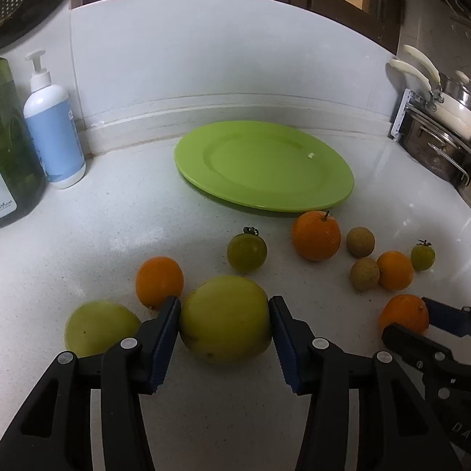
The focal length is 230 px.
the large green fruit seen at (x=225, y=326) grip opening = 0.044 m
